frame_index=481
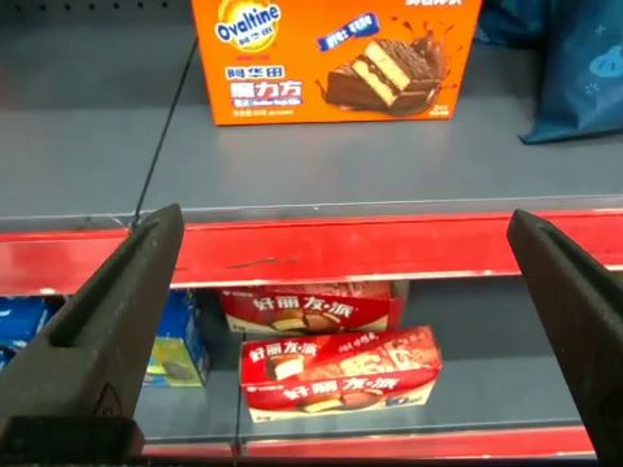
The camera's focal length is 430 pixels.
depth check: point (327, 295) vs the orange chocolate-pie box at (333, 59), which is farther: point (327, 295)
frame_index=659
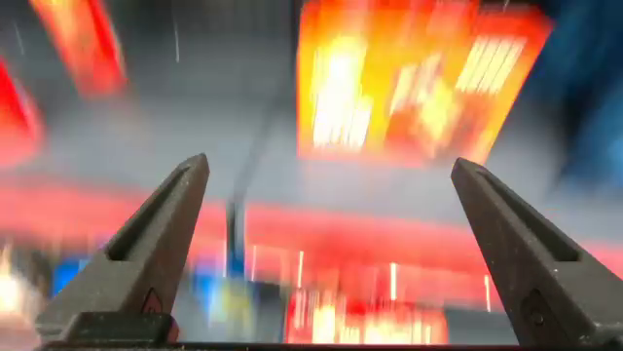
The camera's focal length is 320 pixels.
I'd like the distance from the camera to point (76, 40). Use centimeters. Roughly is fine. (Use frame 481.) 42 centimeters
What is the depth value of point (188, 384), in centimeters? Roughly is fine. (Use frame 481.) 58 centimeters
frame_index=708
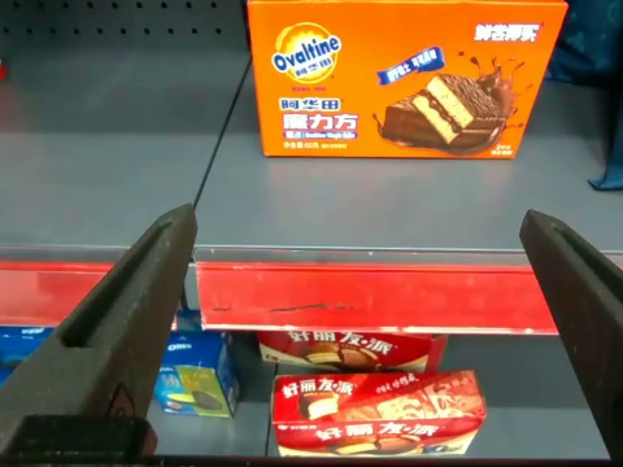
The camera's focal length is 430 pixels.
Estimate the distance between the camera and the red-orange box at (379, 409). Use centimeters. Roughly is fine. 47 centimeters
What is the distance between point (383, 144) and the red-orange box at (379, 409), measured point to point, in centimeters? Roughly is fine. 32 centimeters
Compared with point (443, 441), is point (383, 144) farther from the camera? no
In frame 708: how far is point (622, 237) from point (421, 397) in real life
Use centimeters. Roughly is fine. 31 centimeters
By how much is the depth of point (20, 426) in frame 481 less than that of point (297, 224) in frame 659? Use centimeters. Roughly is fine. 18 centimeters
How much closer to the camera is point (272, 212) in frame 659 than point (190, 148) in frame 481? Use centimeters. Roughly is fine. 5 centimeters
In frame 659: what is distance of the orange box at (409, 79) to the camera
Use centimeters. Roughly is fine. 25 centimeters
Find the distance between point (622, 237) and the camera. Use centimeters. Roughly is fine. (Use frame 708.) 23 centimeters
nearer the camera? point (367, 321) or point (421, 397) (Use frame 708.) point (367, 321)
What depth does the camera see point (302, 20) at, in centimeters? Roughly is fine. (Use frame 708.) 23 centimeters
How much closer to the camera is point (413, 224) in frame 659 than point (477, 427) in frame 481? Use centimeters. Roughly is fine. 33 centimeters
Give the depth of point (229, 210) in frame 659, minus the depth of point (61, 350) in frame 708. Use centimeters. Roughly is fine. 17 centimeters
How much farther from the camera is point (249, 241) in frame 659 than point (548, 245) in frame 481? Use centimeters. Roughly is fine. 15 centimeters
